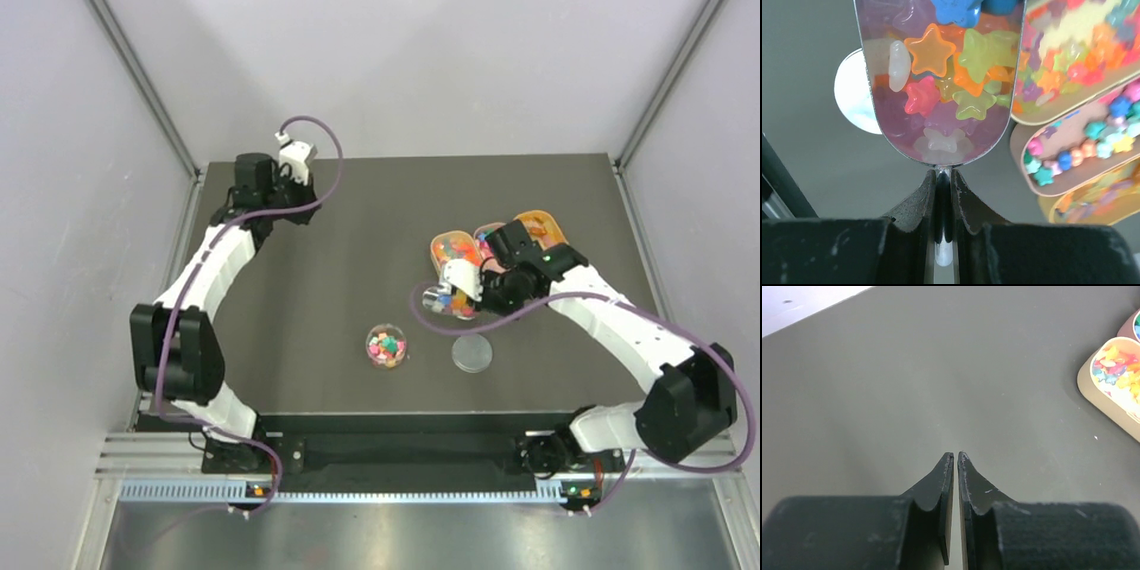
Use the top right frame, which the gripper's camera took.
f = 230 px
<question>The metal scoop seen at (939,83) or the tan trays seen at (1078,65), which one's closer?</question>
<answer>metal scoop</answer>
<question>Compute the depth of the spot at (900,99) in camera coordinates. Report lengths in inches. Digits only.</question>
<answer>4.0</answer>
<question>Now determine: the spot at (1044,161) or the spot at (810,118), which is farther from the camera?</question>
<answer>spot at (1044,161)</answer>
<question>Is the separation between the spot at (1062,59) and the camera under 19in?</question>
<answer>yes</answer>
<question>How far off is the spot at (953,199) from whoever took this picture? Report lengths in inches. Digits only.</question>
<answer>3.8</answer>
